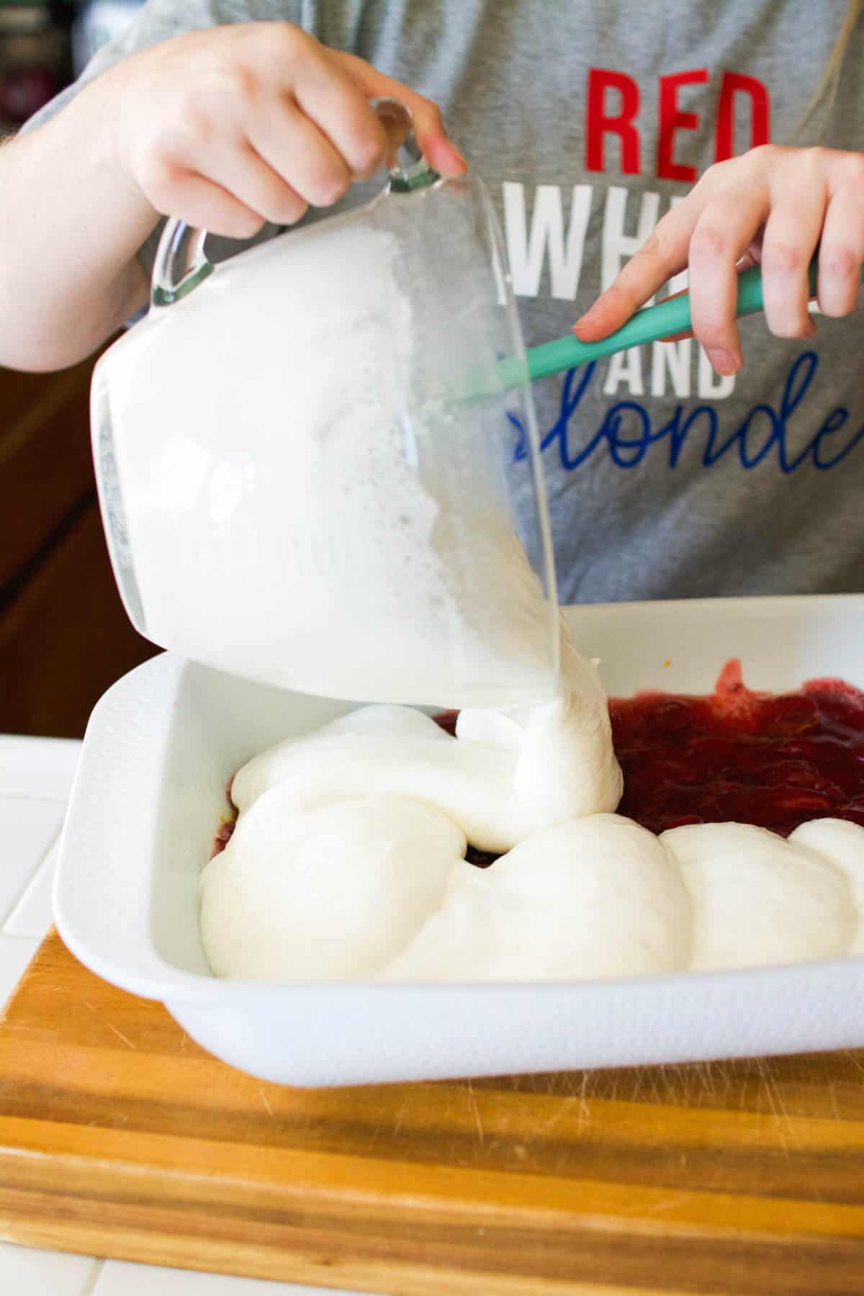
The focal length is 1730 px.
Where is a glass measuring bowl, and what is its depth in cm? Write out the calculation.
Pixel: (335, 453)
Edge pixels: (371, 698), (381, 106)
Size in pixels = √((381 − 371)² + (698 − 106)²) = 592 px
True size ≈ 19.6 cm
Depth = focal length × true size ÷ size in pixels = 1730 × 19.6 ÷ 592 = 57.3 cm
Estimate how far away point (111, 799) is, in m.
0.661
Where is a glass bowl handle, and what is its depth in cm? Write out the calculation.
Pixel: (189, 241)
Edge pixels: (150, 283), (415, 140)
Size in pixels = √((415 − 150)² + (283 − 140)²) = 301 px
True size ≈ 10.5 cm
Depth = focal length × true size ÷ size in pixels = 1730 × 10.5 ÷ 301 = 60.3 cm
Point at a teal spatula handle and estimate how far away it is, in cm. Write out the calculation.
Pixel: (630, 330)
Edge pixels: (500, 375), (863, 271)
Size in pixels = √((863 − 500)² + (375 − 271)²) = 378 px
True size ≈ 13.5 cm
Depth = focal length × true size ÷ size in pixels = 1730 × 13.5 ÷ 378 = 61.8 cm
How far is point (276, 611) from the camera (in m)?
0.581
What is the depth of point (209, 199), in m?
0.592
